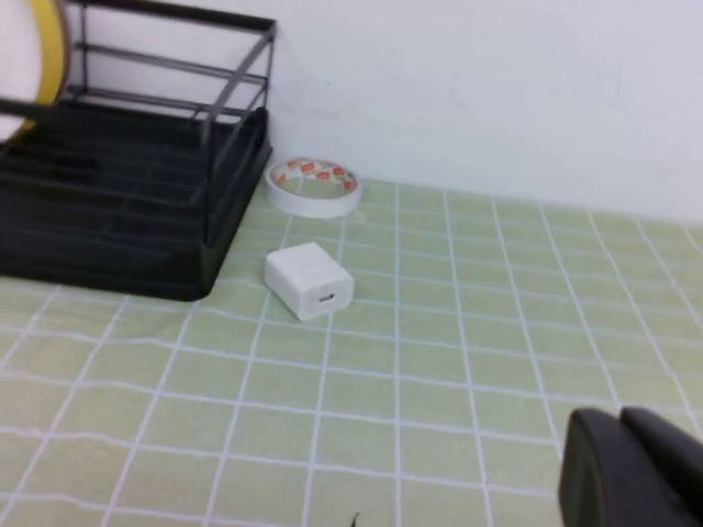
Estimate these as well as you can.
Ignore everything else; how wide is the white charger?
[a] 10.7 cm
[b] 6.2 cm
[b] 6.2 cm
What distance is the rack from the camera at?
[a] 57.5 cm
[b] 92.7 cm
[a] 57.5 cm
Depth-wise, which is further back, the white charger or the tape roll near (x=305, y=187)?
[a] the white charger
[b] the tape roll
[b] the tape roll
What is the distance between the rack near (x=127, y=186) and the white charger near (x=315, y=288), measured point to point?
[a] 219.4 cm
[b] 46.4 cm
[c] 100.9 cm
[d] 21.4 cm
[d] 21.4 cm
